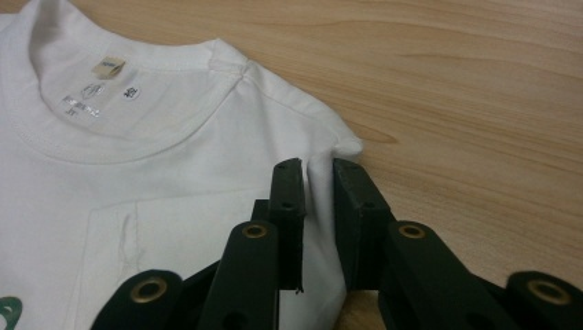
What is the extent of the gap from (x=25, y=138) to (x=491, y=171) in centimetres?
19.0

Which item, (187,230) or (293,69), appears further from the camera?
(293,69)

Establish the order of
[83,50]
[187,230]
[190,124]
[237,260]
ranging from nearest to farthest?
[237,260] < [187,230] < [190,124] < [83,50]

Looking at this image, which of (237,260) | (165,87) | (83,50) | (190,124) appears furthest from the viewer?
(83,50)

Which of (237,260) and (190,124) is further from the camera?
(190,124)

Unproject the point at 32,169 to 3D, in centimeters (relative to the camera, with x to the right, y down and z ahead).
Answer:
(-10.1, 0.2, 11.6)

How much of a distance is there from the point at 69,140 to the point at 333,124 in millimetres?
107

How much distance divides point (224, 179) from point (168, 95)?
6.0 centimetres

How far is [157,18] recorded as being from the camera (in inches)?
6.75

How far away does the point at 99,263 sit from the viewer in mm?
94

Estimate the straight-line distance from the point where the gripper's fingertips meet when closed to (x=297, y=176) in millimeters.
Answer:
26

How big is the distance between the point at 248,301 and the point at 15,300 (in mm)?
90

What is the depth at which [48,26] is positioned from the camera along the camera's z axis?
0.171 m

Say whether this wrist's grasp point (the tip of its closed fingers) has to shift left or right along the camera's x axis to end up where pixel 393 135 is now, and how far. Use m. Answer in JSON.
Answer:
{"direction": "right", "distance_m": 0.034}

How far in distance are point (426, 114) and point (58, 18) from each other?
0.211 m

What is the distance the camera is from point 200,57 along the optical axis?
146 millimetres

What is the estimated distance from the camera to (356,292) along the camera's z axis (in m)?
0.083

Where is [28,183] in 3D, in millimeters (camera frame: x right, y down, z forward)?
(-99, 7, 112)

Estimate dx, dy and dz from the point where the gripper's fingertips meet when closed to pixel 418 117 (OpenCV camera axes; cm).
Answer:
(4.5, -2.8, 1.3)

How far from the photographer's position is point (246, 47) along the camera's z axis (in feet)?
0.504

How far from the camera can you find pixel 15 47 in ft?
0.540

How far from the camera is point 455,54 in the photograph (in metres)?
0.137

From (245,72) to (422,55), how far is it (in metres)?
0.083

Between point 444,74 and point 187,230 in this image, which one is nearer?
point 187,230

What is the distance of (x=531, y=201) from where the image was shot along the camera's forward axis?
10.5 cm

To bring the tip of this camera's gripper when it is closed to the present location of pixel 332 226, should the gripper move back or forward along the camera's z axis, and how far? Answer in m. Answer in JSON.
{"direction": "back", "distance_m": 0.021}

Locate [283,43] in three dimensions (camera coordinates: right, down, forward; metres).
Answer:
(-0.003, -0.062, 0.152)
